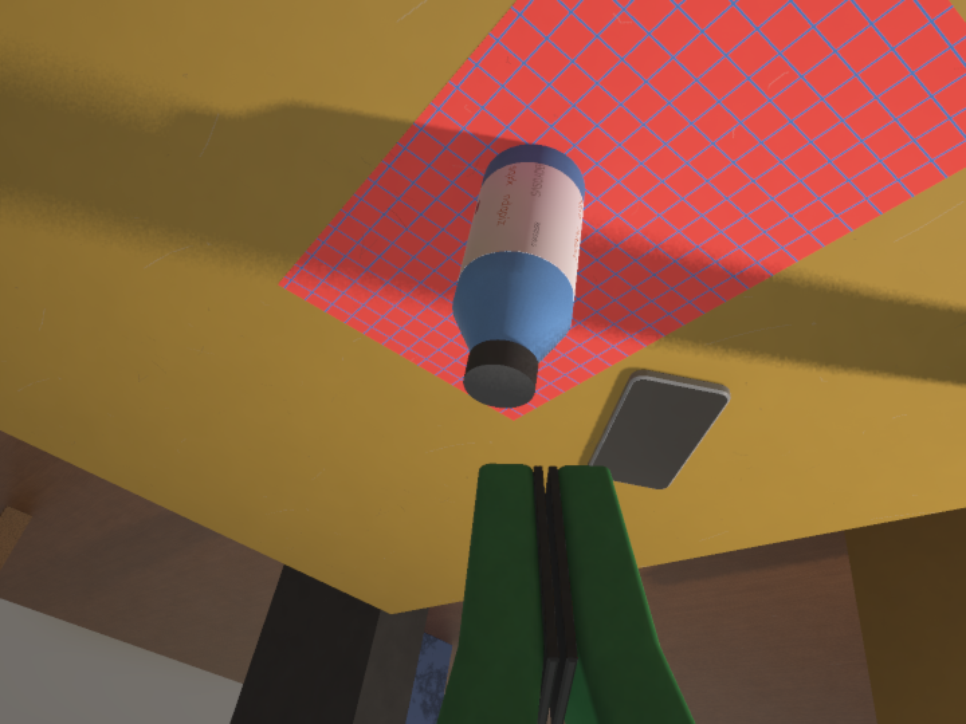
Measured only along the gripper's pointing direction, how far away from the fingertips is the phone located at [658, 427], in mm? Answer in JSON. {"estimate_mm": 302}
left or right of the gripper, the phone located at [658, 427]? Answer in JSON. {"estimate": "right"}
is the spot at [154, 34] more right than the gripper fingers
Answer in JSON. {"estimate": false}
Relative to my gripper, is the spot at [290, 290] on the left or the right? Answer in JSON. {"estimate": "left"}
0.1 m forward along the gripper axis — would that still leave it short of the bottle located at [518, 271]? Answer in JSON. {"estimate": true}
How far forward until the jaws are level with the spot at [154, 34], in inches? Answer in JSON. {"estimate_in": 11.6}
